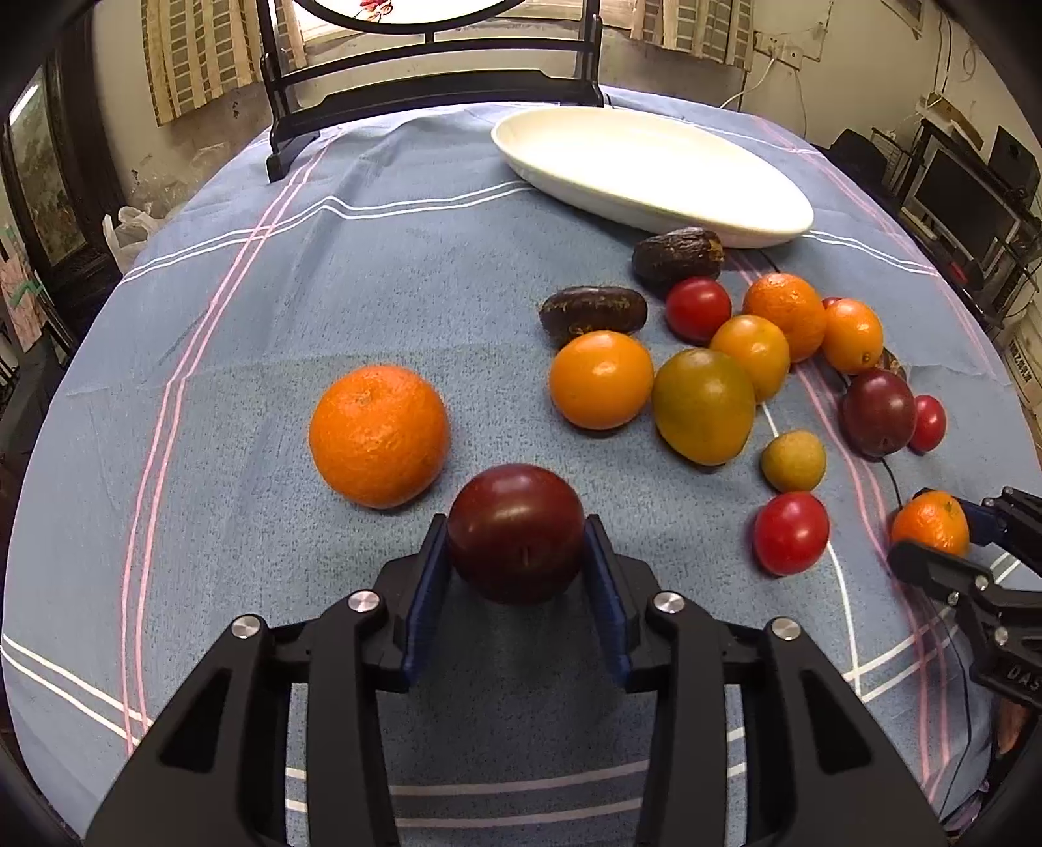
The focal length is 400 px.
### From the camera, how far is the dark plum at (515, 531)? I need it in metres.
Approx. 0.092 metres.

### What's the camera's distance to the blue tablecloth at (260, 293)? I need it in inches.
Approx. 7.3 inches.

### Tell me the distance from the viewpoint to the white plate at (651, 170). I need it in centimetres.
Approx. 26.7 centimetres.

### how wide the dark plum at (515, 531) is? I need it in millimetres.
Approx. 34 millimetres.

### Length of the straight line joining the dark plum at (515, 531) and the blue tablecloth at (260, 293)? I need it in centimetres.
Approx. 20.1 centimetres.

